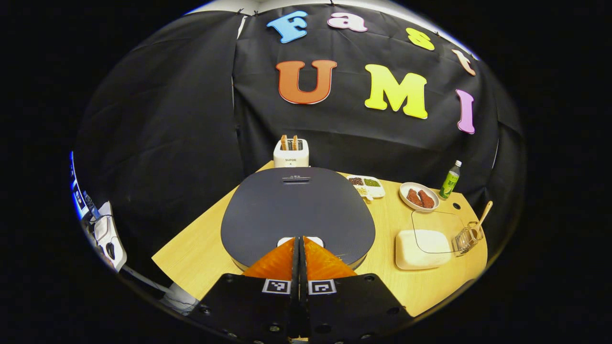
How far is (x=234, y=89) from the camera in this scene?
2.238ft

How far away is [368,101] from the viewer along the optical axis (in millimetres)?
591

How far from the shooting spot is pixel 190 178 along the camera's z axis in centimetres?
67.3

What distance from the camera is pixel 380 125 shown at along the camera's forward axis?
63.2 cm

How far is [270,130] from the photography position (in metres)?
0.770

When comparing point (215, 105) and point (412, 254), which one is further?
point (215, 105)

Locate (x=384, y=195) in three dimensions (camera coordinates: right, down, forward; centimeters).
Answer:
(30.2, 9.1, 52.0)

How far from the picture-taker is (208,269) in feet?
0.741

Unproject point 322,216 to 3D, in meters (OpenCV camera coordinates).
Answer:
(0.022, 0.059, 0.180)

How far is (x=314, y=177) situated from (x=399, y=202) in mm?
413

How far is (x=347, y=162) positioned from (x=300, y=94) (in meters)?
0.461

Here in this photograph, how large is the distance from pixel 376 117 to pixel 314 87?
338 millimetres

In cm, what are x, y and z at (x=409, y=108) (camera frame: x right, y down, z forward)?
(50.1, -36.3, 53.8)

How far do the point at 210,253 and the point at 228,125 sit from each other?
755mm

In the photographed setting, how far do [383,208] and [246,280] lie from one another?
0.490m

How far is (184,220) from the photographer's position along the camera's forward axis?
0.684 meters

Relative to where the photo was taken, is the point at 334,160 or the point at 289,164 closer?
the point at 289,164

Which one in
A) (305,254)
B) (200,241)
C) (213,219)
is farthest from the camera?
(213,219)

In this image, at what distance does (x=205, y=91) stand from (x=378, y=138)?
3.069ft

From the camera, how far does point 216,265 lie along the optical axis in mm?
242

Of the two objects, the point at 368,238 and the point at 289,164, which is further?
the point at 289,164

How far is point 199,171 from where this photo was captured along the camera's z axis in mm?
707

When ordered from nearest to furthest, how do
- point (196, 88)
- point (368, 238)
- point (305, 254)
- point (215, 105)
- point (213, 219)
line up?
1. point (305, 254)
2. point (368, 238)
3. point (213, 219)
4. point (196, 88)
5. point (215, 105)
